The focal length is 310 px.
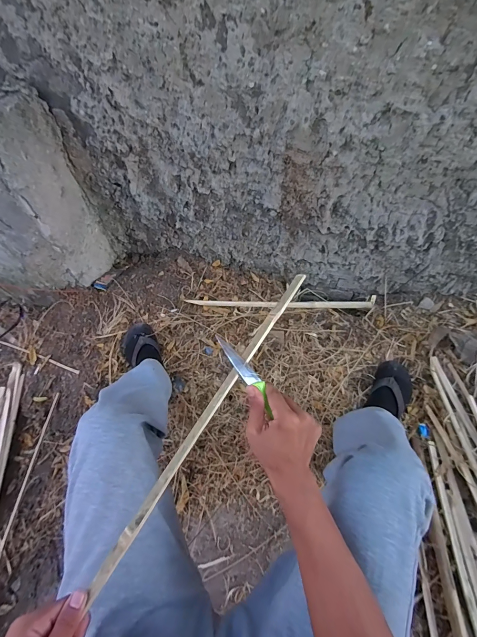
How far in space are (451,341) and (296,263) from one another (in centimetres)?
51.8

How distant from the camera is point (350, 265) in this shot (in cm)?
100.0

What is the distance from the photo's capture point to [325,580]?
333 mm

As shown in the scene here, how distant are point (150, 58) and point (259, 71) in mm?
237

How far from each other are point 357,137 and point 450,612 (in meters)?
1.02

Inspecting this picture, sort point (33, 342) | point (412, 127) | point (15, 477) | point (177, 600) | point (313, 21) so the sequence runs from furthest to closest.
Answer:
point (33, 342)
point (15, 477)
point (412, 127)
point (313, 21)
point (177, 600)

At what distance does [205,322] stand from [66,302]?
18.79 inches

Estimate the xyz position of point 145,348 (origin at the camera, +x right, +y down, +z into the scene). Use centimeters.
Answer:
(-27.6, 9.0, 91.3)

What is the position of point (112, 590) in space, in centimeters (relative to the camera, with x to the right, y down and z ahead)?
(-16.1, 34.8, 39.3)

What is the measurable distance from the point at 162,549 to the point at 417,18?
95.8 cm

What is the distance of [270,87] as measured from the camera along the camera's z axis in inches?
25.97

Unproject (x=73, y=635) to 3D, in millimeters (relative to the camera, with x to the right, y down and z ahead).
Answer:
(-167, 322, 312)

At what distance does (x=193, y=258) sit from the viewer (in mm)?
1098

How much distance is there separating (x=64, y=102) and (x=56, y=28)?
14.5 centimetres

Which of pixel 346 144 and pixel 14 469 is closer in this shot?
pixel 346 144

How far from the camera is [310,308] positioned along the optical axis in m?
1.06

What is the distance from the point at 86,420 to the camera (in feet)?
1.56

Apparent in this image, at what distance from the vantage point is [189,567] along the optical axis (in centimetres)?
48.0

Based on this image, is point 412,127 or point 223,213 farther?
point 223,213

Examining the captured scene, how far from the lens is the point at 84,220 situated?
996 mm

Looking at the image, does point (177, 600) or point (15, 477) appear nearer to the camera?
point (177, 600)

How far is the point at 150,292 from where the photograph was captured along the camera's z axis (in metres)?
1.05

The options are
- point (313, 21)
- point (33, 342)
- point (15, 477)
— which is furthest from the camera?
point (33, 342)
